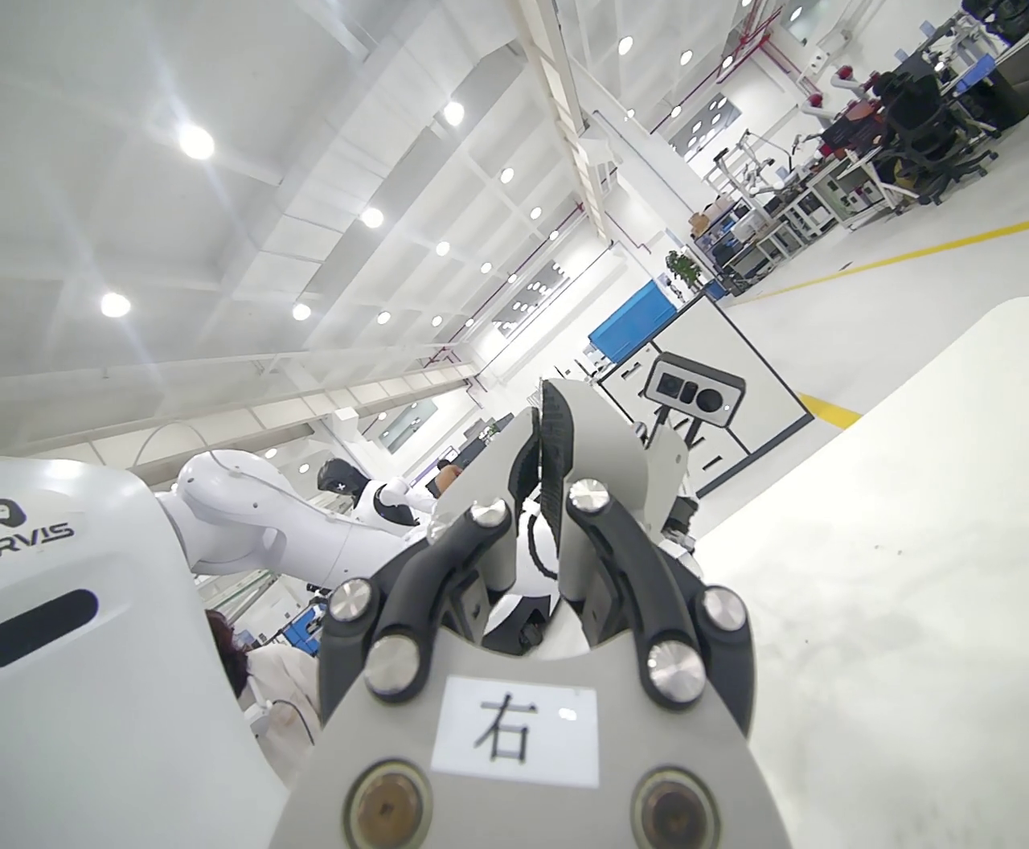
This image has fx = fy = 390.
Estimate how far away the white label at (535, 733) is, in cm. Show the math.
Actual size ≈ 2.2 cm
Edge pixels: (438, 724), (598, 739)
Size in the image = √((598 - 438)² + (739 - 724)²) = 161 px
Distance from the camera = focal length · actual size / size in the image = 390 · 2.2 / 161 = 5.3 cm
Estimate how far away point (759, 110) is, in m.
5.898
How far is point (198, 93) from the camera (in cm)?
242.8
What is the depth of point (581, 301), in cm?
639.4
